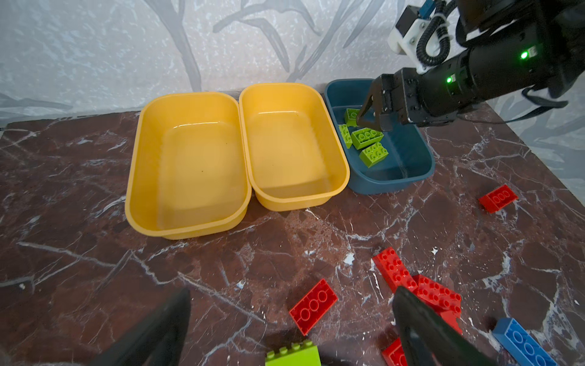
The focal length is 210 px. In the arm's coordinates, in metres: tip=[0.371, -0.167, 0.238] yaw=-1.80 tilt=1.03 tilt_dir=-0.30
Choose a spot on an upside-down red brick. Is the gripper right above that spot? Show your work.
Upside-down red brick: at (313, 305)
Spot straight below the gripper: (271, 314)
Gap right in the picture ≈ 0.058 m
Gap up in the picture ≈ 0.008 m
Picture right, in the arm's axes = (cos(yaw), sin(yaw)) = (cos(-1.80), sin(-1.80)) = (-0.227, -0.974)
Picture up, in the arm's axes = (-sin(yaw), cos(yaw)) = (0.974, -0.227)
Move = gap right * picture right + gap up * picture up = 0.058 * (-0.227, -0.974) + 0.008 * (0.974, -0.227) = (-0.005, -0.058) m
New position = tip + move = (0.371, -0.167) + (-0.005, -0.058) = (0.366, -0.225) m
Distance to move = sqrt((-0.005)^2 + (-0.058)^2) = 0.058 m
Lined up (within 0.02 m)? 0.058 >= 0.02, so no
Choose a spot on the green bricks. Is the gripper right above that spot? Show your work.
Green bricks: at (367, 137)
Spot straight below the gripper: (271, 314)
Gap right in the picture ≈ 0.189 m
Gap up in the picture ≈ 0.295 m
Picture right, in the arm's axes = (cos(yaw), sin(yaw)) = (cos(-1.80), sin(-1.80)) = (-0.227, -0.974)
Picture up, in the arm's axes = (-sin(yaw), cos(yaw)) = (0.974, -0.227)
Move = gap right * picture right + gap up * picture up = 0.189 * (-0.227, -0.974) + 0.295 * (0.974, -0.227) = (0.244, -0.251) m
New position = tip + move = (0.371, -0.167) + (0.244, -0.251) = (0.615, -0.418) m
Distance to move = sqrt(0.244^2 + (-0.251)^2) = 0.350 m
Lined up (within 0.02 m)? 0.350 >= 0.02, so no
